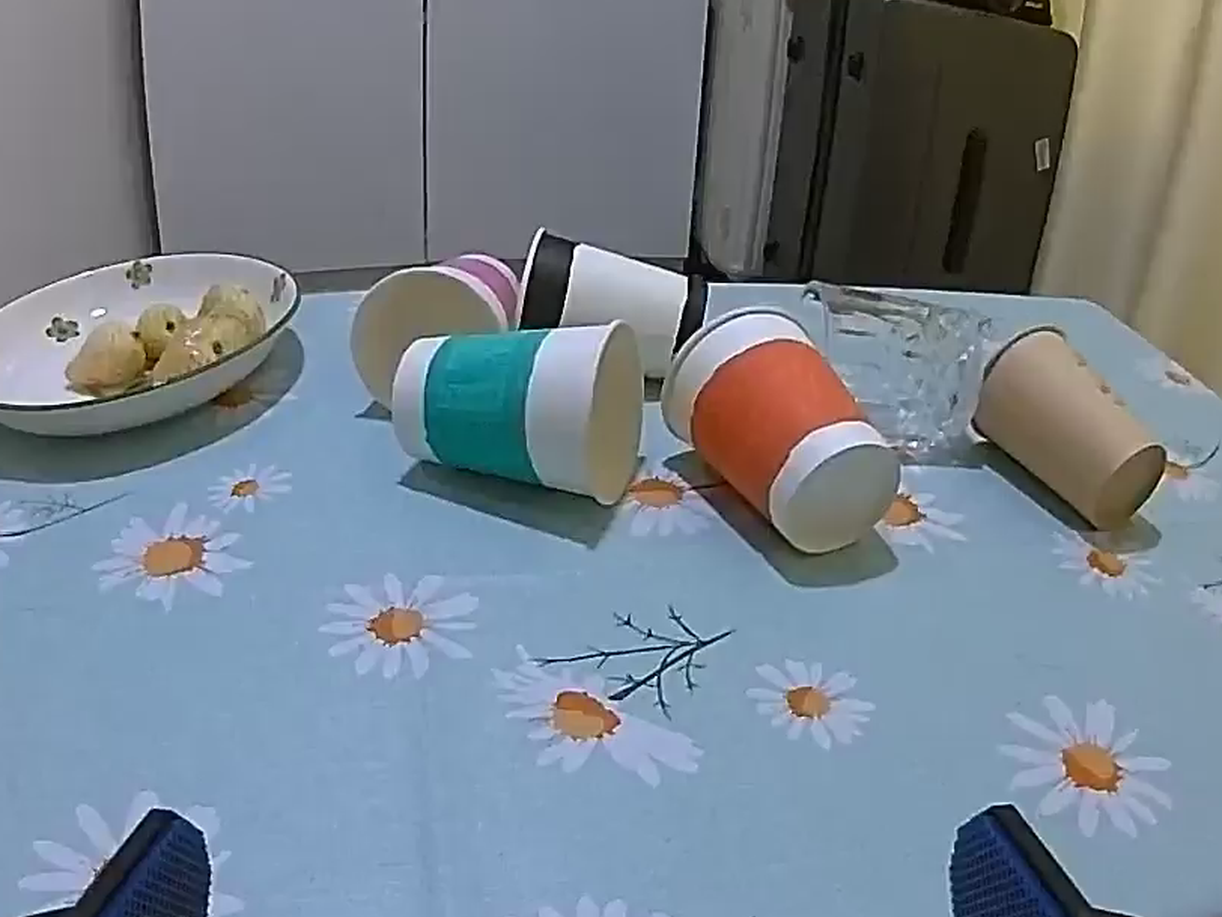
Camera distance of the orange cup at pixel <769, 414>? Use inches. 13.9 inches
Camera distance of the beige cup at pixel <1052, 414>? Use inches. 15.4 inches
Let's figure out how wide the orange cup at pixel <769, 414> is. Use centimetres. 6.2 centimetres
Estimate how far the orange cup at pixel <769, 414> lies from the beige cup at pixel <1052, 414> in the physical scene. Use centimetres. 15.1 centimetres
